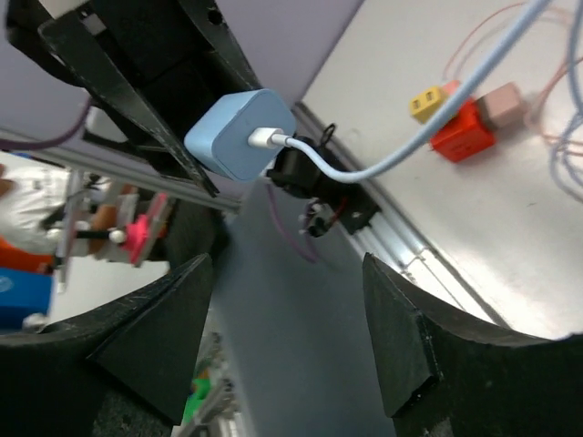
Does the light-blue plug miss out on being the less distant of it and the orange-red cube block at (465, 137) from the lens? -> no
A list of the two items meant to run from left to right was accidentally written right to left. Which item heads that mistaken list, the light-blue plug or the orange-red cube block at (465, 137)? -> the orange-red cube block
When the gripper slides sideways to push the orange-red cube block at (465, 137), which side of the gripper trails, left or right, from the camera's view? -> left
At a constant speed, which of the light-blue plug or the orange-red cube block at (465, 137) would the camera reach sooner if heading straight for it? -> the light-blue plug
